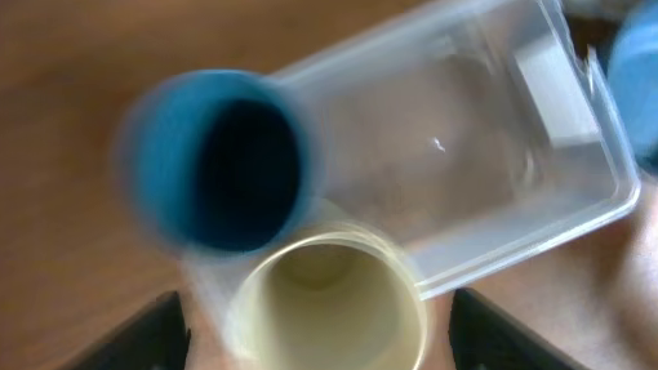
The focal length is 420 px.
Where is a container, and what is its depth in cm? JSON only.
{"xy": [457, 110], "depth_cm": 39.4}
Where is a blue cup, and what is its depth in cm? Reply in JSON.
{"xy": [216, 155], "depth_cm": 27.6}
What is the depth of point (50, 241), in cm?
40.5
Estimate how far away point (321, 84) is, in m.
0.398
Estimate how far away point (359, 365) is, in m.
0.219
